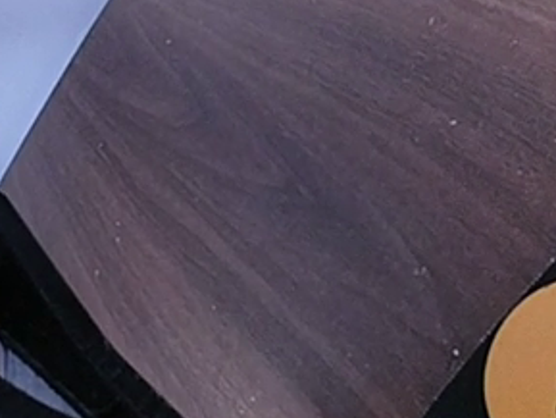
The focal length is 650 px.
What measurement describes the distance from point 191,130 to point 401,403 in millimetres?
171

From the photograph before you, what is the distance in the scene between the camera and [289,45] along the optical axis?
0.911ft

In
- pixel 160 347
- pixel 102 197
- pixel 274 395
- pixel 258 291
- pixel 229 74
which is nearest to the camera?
pixel 274 395

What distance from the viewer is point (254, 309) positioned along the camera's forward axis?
0.236 metres

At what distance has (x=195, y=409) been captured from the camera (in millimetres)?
237

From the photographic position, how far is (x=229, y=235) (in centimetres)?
25.9

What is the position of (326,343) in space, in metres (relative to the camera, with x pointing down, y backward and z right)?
(0.043, -0.209, 0.016)

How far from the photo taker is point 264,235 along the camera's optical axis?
0.247m

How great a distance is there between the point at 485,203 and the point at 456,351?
0.044 m

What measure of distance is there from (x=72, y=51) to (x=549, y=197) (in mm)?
403

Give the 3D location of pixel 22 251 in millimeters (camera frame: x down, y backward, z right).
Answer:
(8, -113, -47)

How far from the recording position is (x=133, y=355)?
10.70 inches

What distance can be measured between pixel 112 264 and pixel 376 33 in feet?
0.539

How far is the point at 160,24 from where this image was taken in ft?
1.191

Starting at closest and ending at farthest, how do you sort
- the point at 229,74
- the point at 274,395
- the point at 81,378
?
the point at 81,378, the point at 274,395, the point at 229,74

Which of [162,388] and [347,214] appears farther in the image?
[162,388]

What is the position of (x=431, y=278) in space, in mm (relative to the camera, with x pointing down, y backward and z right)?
(20, -193, 47)

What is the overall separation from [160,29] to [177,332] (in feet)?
0.605

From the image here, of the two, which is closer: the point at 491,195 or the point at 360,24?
the point at 491,195

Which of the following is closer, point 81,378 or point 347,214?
point 81,378

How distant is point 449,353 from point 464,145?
65 millimetres

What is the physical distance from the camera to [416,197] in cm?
20.7

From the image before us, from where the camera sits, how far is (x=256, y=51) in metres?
0.291
